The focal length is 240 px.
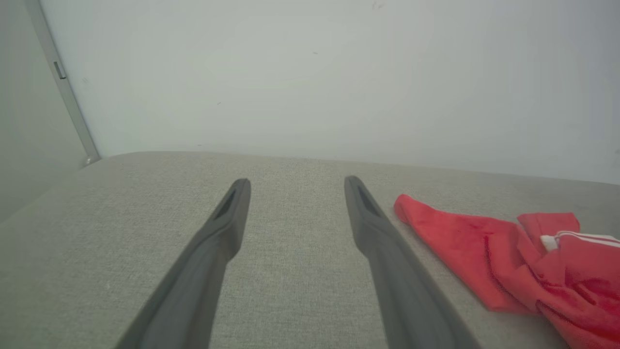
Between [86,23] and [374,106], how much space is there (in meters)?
0.631

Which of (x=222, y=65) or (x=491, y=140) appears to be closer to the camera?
(x=222, y=65)

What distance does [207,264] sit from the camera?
0.218 feet

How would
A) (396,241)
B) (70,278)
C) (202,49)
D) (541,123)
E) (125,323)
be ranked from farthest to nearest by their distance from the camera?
(541,123) > (202,49) > (70,278) > (125,323) > (396,241)

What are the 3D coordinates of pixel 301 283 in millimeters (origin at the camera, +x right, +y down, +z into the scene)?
(-6, 101, 208)

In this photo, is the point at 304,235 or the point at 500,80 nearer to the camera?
the point at 304,235

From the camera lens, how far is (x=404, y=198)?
0.276 meters

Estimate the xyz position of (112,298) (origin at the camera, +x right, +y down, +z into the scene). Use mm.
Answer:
(-161, 107, 187)

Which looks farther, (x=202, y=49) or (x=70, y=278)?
(x=202, y=49)

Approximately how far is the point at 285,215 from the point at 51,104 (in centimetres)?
59.7

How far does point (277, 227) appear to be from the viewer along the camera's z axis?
26.4 cm

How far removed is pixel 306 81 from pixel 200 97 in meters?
0.243

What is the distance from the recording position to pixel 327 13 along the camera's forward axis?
448 mm

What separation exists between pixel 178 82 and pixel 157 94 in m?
0.064

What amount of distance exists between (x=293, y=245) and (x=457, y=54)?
1.670 ft

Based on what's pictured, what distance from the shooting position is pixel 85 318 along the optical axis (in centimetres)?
17.2

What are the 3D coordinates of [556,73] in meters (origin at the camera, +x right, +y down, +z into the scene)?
(0.548, -0.209, 0.491)

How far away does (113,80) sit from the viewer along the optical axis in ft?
1.703

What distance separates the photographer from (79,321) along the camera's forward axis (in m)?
0.170

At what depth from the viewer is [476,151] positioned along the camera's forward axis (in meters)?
0.590

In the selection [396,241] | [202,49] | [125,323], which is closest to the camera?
[396,241]

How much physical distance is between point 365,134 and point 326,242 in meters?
0.377

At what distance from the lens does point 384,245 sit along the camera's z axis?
70 millimetres
